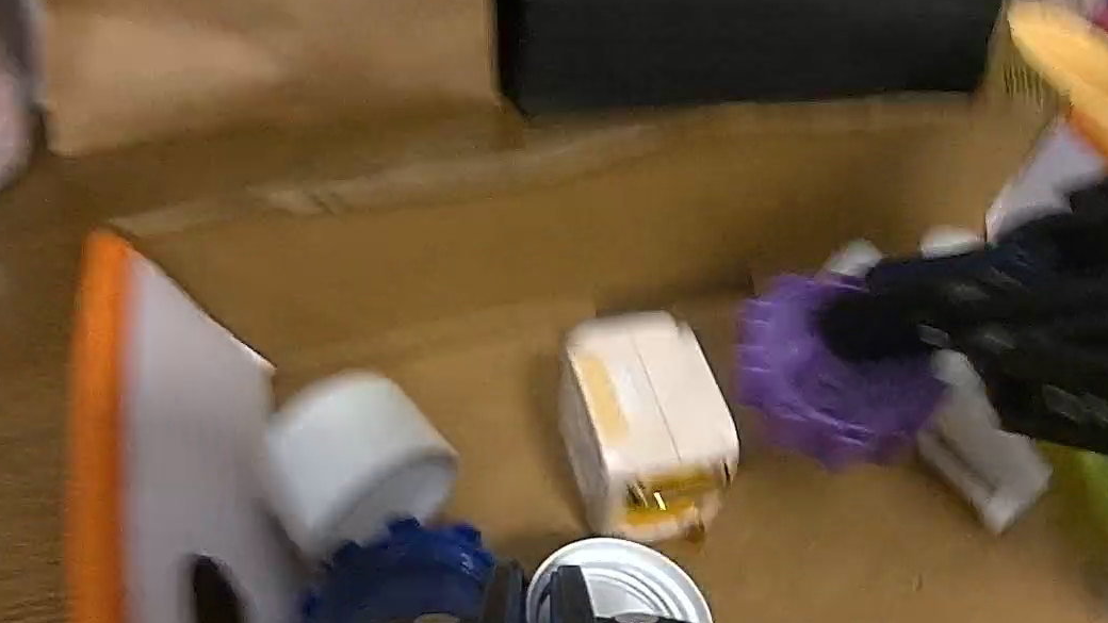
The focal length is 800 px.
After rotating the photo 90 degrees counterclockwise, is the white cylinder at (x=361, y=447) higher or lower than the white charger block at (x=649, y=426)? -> lower
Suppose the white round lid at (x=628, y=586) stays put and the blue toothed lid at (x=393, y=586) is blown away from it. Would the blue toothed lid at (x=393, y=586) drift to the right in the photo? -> no
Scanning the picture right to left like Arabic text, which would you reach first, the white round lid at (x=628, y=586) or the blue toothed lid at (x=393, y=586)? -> the white round lid
